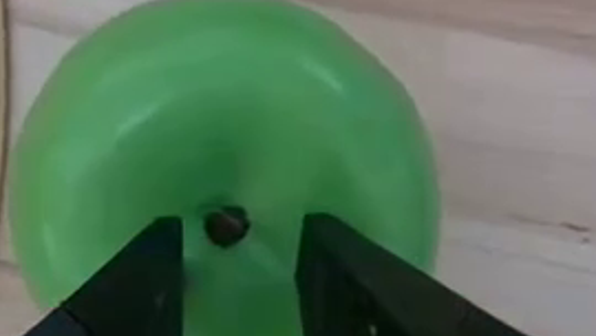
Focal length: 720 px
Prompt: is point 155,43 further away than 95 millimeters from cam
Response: yep

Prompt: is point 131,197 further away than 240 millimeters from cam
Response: nope

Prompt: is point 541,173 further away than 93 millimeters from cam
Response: yep

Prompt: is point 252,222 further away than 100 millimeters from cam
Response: yep

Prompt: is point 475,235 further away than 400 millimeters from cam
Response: nope

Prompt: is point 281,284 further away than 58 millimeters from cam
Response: yep

